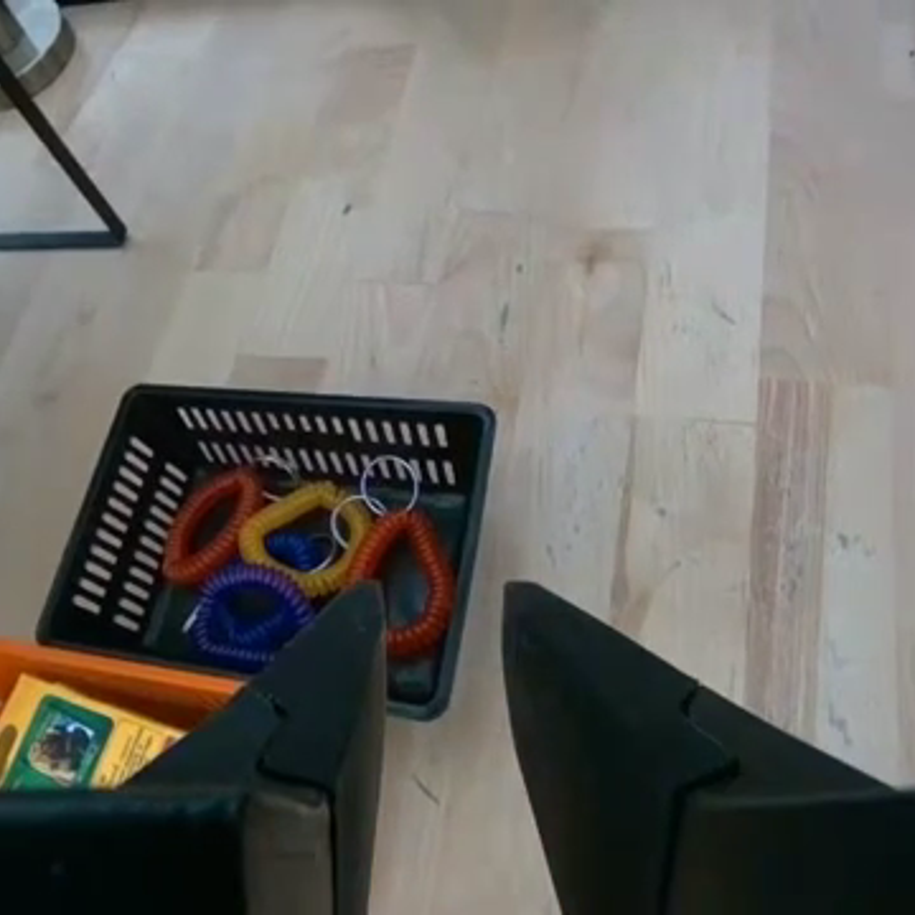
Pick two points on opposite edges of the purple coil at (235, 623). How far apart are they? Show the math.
True size ~ 4.4 cm
Edge pixels: (205, 654), (283, 577)
Apparent size = sqrt((283 - 205)**2 + (654 - 577)**2) = 110 px
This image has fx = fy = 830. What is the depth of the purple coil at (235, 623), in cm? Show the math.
Depth = focal length * true size / apparent size = 830 * 4.4 / 110 = 33.2 cm
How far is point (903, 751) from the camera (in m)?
0.263
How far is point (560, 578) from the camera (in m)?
0.317
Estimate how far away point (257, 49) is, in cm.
51.2
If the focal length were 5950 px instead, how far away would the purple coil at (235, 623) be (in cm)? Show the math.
Depth = focal length * true size / apparent size = 5950 * 4.4 / 110 = 238.0 cm
